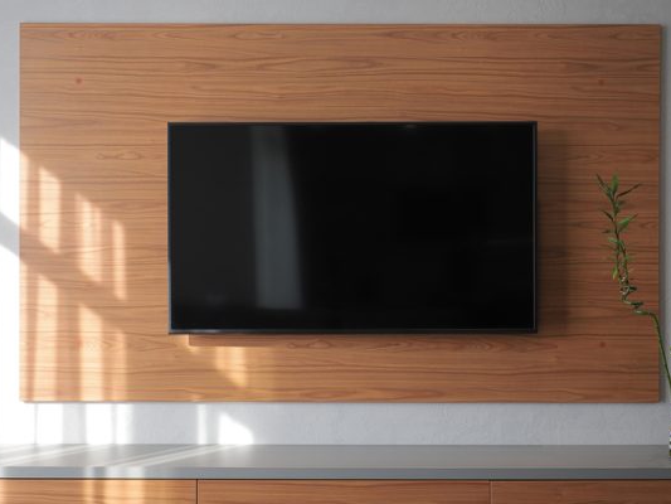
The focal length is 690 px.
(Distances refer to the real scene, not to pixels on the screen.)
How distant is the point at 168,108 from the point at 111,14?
40 centimetres

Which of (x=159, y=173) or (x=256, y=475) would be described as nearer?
(x=256, y=475)

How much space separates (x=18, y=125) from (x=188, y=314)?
90 cm

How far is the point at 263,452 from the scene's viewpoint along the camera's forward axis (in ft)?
7.47

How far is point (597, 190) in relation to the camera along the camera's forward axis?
239cm

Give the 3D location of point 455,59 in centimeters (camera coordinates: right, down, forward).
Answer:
(42, -67, 241)

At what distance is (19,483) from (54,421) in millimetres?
362

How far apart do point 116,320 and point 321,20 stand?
49.9 inches

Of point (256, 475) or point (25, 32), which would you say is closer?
point (256, 475)

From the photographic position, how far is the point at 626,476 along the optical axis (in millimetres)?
2031

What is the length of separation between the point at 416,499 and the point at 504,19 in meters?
1.63

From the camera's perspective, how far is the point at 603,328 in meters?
2.38

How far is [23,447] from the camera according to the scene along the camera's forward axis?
7.74 feet

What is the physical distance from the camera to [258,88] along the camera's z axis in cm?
241

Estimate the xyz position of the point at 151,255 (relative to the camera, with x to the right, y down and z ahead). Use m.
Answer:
(-0.64, 0.01, 2.41)

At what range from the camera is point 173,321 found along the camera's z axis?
2336mm

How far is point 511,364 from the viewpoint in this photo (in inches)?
93.7

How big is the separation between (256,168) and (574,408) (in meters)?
1.37

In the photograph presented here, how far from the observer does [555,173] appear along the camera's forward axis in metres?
2.40

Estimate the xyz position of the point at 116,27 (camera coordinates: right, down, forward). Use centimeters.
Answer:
(-76, -78, 242)
